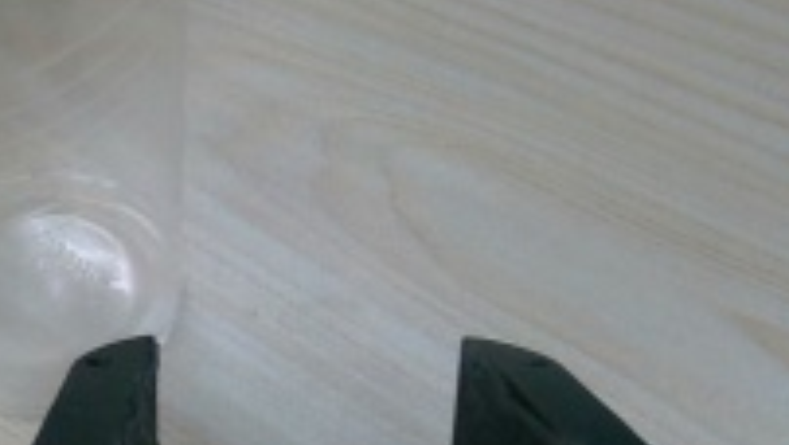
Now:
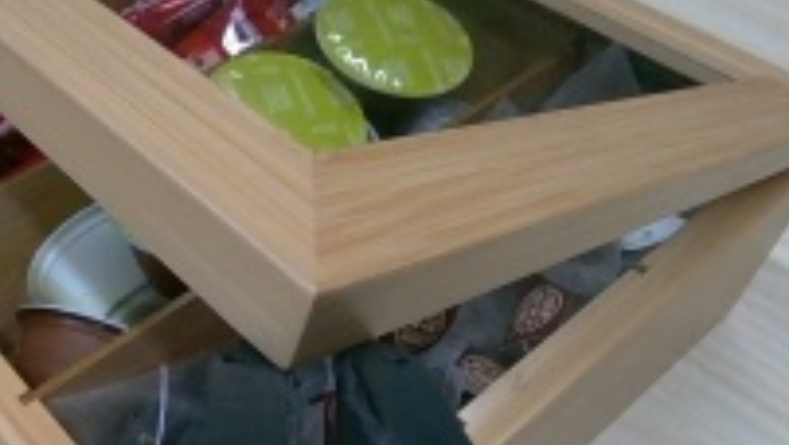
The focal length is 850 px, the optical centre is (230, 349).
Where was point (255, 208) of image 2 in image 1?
out of view
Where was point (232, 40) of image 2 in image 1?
out of view
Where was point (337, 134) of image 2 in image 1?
out of view
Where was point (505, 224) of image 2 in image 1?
out of view
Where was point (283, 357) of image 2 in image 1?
moved
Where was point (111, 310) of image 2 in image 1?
out of view
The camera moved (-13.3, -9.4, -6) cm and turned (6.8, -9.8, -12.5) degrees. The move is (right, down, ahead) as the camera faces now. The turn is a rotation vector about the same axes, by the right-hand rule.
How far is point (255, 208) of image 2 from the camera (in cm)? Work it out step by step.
Same point in image 1: out of view, so can't triangulate
Estimated depth ≈ 9.9 cm
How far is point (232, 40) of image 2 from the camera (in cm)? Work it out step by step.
Same point in image 1: out of view, so can't triangulate
Estimated depth ≈ 28.1 cm
